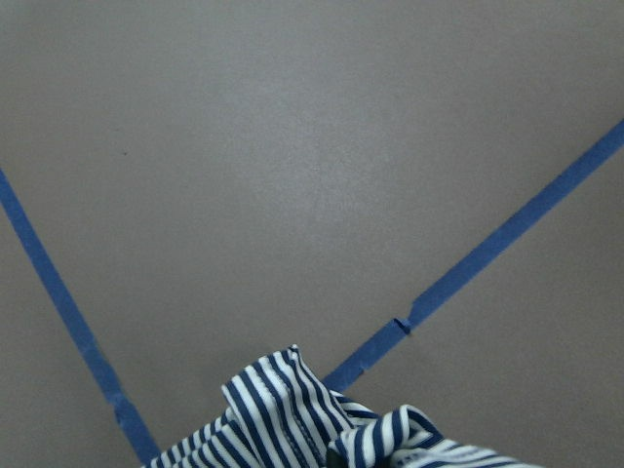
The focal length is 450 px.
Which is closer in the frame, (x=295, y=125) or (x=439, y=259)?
(x=439, y=259)

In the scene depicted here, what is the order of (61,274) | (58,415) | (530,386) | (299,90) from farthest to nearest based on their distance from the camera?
(299,90) > (61,274) > (58,415) > (530,386)

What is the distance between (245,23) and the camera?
30.8cm

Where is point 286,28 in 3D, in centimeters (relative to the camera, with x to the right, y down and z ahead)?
(-1.8, -13.6, 30.0)

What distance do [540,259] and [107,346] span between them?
218 mm

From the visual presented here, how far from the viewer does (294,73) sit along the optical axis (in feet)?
0.930

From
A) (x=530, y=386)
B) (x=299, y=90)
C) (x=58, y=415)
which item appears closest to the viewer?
(x=530, y=386)

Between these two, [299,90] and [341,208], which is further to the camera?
[299,90]

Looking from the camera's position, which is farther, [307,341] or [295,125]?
[295,125]

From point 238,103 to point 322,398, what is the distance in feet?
0.604

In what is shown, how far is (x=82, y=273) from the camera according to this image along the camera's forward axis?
24.9cm

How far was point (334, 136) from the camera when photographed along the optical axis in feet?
0.853

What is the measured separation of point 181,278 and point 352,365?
100 mm

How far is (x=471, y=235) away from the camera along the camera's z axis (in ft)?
0.735

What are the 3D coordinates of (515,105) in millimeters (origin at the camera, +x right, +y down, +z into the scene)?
(112, -71, 251)

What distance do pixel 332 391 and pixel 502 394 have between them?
0.073 metres

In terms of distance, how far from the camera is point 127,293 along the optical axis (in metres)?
0.240

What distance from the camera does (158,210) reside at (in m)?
0.258

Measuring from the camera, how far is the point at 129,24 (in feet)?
1.067

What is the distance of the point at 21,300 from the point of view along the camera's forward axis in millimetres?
248

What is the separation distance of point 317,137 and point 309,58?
0.061 m

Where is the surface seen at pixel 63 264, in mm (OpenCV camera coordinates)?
(-140, 18, 253)

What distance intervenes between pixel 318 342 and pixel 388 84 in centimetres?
15.7
